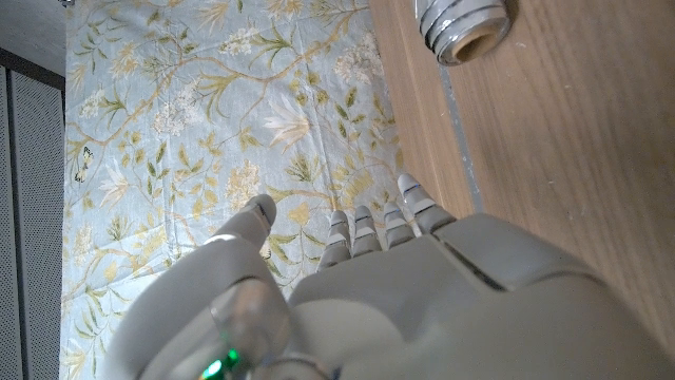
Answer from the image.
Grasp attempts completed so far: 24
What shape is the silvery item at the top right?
A cylindrical roll
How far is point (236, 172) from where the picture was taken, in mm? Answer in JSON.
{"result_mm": 490}
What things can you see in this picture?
A grey robot hand, a patterned cloth, a wooden surface, a silvery roll and a dark perforated panel.
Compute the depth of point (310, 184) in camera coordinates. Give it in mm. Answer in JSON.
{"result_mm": 482}
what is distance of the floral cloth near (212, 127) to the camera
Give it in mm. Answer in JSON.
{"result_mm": 521}
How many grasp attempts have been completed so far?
24 grasp attempts
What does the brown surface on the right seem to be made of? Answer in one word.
Wood
